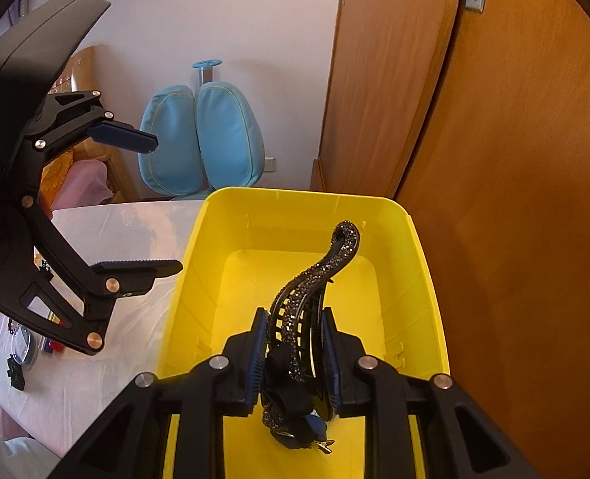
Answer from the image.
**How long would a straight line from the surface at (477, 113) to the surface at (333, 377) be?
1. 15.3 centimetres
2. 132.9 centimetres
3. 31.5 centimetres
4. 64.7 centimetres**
3

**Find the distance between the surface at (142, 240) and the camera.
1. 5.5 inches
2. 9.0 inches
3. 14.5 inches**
3

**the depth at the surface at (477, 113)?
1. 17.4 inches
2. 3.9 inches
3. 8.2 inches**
3

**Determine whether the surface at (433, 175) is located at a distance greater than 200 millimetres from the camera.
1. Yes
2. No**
1

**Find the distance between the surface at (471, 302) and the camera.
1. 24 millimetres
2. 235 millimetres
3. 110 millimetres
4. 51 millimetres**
2

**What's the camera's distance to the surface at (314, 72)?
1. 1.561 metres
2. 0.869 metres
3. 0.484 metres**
2

